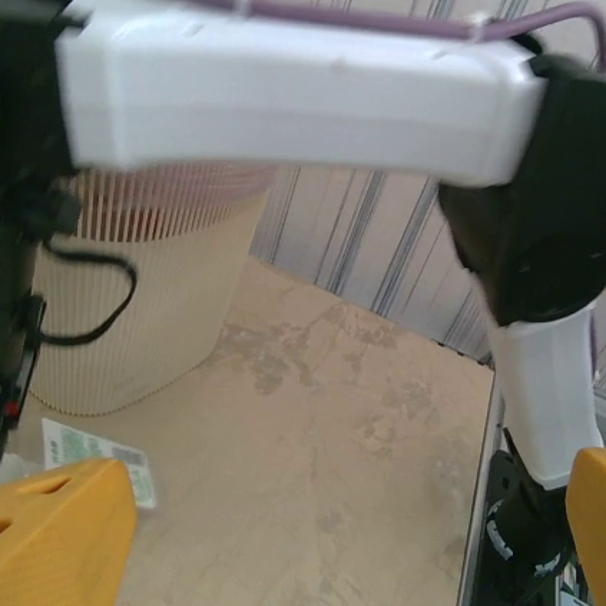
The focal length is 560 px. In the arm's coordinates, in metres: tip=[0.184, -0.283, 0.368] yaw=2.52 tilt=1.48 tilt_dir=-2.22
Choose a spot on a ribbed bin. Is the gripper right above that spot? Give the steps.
Ribbed bin: pixel (182, 222)
Going straight down, the gripper lands: below the image
Error right in the image ≈ -0.082 m
Error up in the image ≈ 0.302 m
Image right, in the arm's axes = (cos(yaw), sin(yaw)) = (cos(2.52), sin(2.52)) = (-0.813, 0.582)
Image up, in the arm's axes = (-sin(yaw), cos(yaw)) = (-0.582, -0.813)
Move = error right * image right + error up * image up = -0.082 * (-0.813, 0.582) + 0.302 * (-0.582, -0.813) = (-0.109, -0.293) m
Target = tip + move = (0.184, -0.283) + (-0.109, -0.293) = (0.075, -0.576) m
Distance to move = sqrt((-0.109)^2 + (-0.293)^2) = 0.313 m
Lined up (within 0.02 m)? 0.313 >= 0.02, so no
